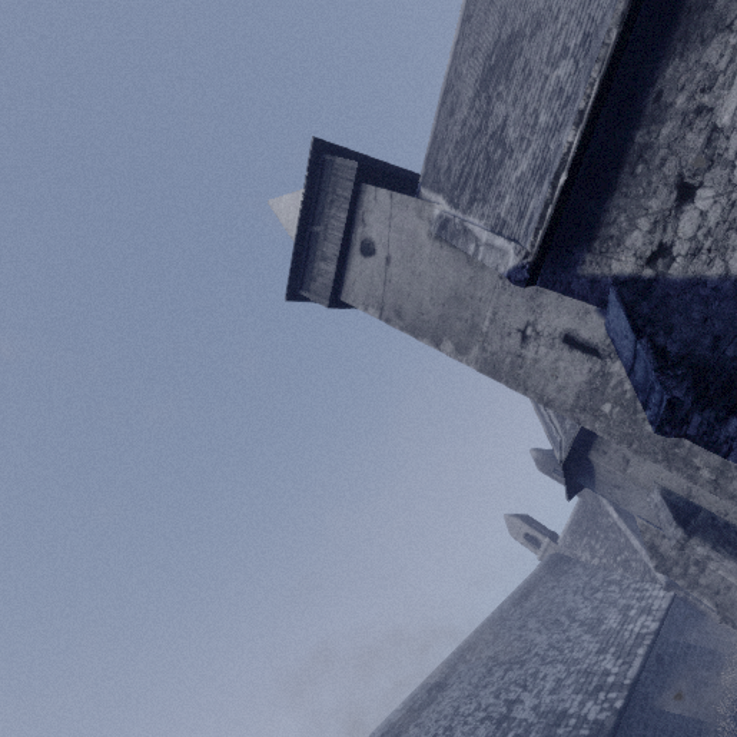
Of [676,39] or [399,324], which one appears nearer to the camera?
[676,39]

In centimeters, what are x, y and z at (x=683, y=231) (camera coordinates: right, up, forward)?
(358, 155, 508)

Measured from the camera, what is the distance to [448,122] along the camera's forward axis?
1097cm

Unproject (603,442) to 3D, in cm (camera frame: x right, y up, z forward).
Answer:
(645, -205, 1210)

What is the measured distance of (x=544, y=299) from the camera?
8752mm

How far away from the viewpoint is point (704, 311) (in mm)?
4853

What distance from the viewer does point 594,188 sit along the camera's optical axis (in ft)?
18.7

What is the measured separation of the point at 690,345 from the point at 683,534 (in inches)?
309

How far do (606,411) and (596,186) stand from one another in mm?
4152

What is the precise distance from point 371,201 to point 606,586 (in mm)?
22132

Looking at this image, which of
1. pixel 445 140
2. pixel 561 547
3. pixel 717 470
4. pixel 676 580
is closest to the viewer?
pixel 717 470

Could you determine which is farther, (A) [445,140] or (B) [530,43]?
(A) [445,140]

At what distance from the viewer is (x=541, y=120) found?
21.7 feet

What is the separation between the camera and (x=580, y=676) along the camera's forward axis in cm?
1599

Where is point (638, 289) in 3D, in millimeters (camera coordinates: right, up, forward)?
(3205, 921, 5292)

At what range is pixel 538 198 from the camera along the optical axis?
601cm

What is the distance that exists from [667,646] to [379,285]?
17.7 metres

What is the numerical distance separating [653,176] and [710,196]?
66cm

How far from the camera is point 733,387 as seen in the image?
4.25m

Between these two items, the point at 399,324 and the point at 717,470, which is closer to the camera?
the point at 717,470

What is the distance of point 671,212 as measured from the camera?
5146mm

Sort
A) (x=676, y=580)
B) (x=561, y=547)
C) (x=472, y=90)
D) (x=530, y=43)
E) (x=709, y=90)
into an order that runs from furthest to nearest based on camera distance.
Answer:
(x=561, y=547), (x=676, y=580), (x=472, y=90), (x=530, y=43), (x=709, y=90)

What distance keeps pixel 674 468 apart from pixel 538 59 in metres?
6.84
